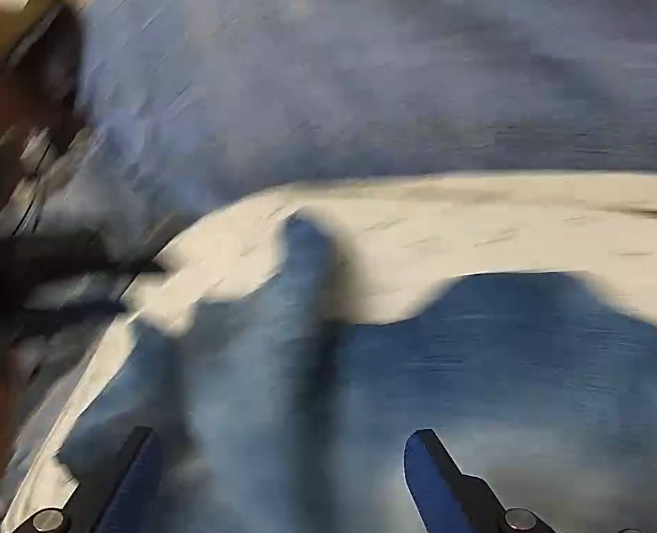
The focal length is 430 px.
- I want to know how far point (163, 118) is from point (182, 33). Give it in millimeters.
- around 117 mm
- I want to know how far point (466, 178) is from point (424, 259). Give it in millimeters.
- around 92 mm
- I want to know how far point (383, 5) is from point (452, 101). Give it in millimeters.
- around 109 mm
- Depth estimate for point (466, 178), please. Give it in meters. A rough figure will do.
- around 0.37 m
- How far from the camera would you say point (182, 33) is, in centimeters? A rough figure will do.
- around 45 cm
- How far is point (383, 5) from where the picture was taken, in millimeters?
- around 338 mm
